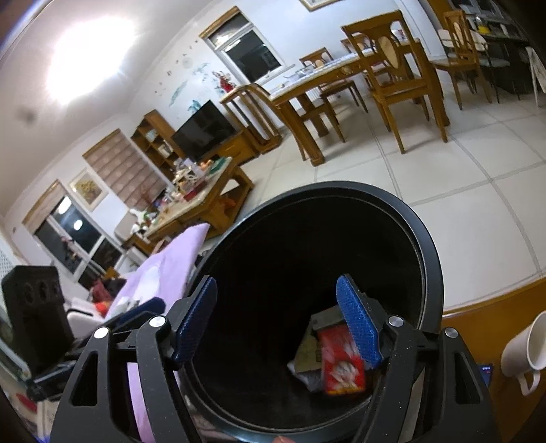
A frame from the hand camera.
Tell me if the point at (353, 84) is farther away than the point at (171, 196). (yes/no) Answer: No.
which one closer to camera, the point at (280, 143) or the point at (233, 235)? Answer: point at (233, 235)
what is distance between the point at (251, 65) and the point at (171, 196)
I need it in metres. Answer: 2.55
distance the point at (242, 188) and the point at (233, 235)
I need it in metres. Answer: 2.23
Less than 1 m from the camera: is that where the point at (251, 65) is? (yes/no) Answer: No.
From the point at (353, 84), how far is the point at (204, 80)? I need it in metres. Answer: 2.58
